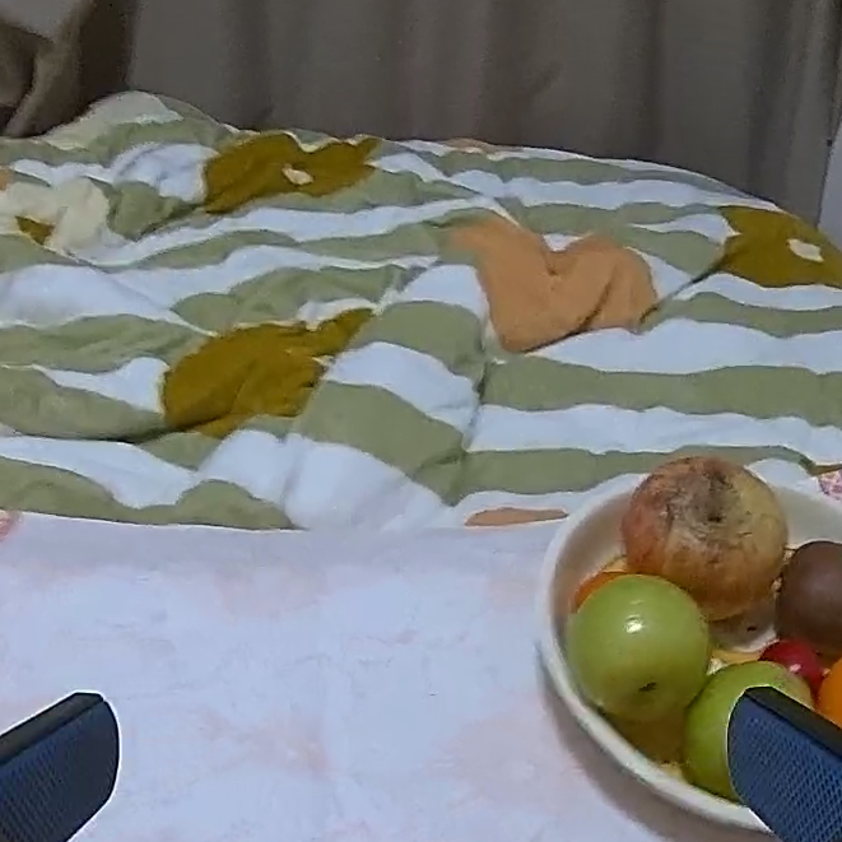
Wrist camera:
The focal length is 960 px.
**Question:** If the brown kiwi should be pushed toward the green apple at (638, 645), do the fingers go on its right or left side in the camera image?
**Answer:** Right.

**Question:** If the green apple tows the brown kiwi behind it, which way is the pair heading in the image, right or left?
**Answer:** Left.

